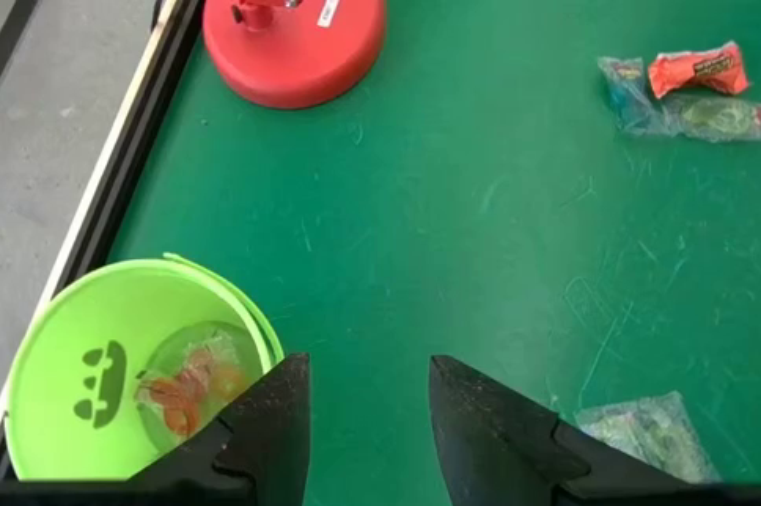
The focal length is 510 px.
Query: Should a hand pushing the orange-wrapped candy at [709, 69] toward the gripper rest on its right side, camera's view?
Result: Yes
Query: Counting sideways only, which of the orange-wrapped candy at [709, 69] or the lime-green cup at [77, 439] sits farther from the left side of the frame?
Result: The orange-wrapped candy
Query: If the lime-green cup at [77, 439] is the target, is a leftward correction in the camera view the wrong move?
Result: No
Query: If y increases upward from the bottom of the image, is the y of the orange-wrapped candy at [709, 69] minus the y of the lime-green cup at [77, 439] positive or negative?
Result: Positive
